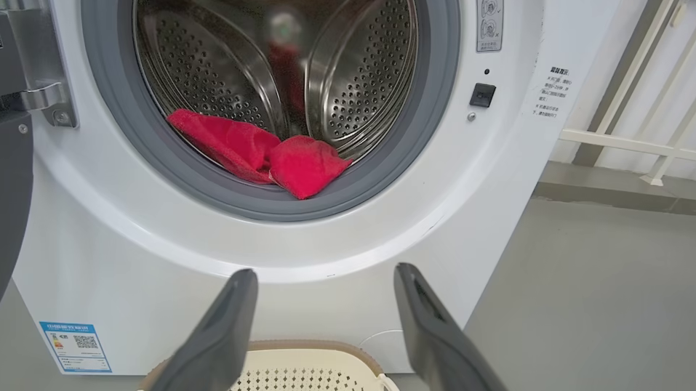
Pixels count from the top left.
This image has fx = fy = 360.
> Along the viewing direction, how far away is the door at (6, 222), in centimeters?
24.4
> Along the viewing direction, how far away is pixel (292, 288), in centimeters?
41.8
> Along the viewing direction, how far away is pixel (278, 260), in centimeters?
41.2
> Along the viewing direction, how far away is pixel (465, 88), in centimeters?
33.8
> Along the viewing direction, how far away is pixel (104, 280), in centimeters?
37.0
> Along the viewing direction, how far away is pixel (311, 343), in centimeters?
43.6
